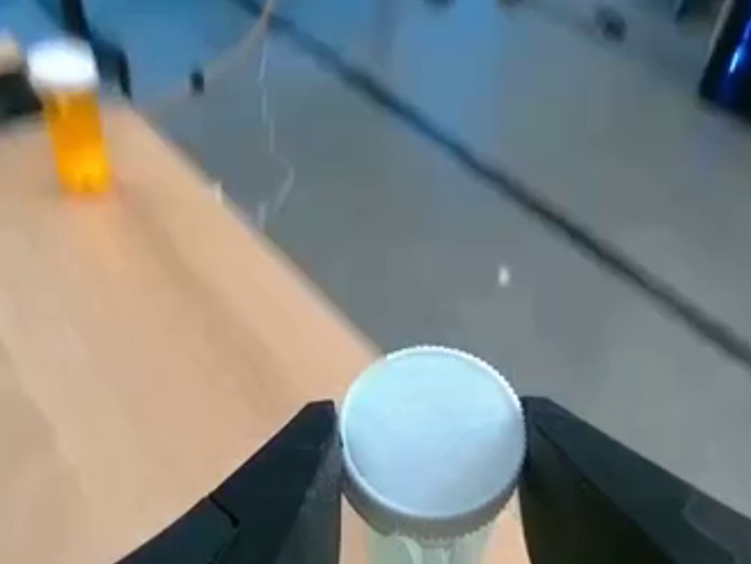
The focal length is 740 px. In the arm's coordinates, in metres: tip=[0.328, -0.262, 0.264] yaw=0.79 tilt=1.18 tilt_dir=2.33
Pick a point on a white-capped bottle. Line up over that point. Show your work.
White-capped bottle: pixel (429, 464)
Spot straight below the gripper: (437, 432)
Error right in the picture ≈ -0.003 m
Error up in the picture ≈ -0.010 m
Picture right, in the arm's axes = (cos(yaw), sin(yaw)) = (cos(0.79), sin(0.79)) = (0.704, 0.710)
Picture up, in the arm's axes = (-sin(yaw), cos(yaw)) = (-0.710, 0.704)
Move = error right × picture right + error up × picture up = -0.003 × (0.704, 0.710) + (-0.010) × (-0.710, 0.704) = (0.005, -0.009) m
New position = tip + move = (0.328, -0.262) + (0.005, -0.009) = (0.333, -0.271) m
Distance to move = √(0.005² + (-0.009)²) = 0.010 m
Already lined up (within 0.02 m)? 0.010 < 0.02, so yes
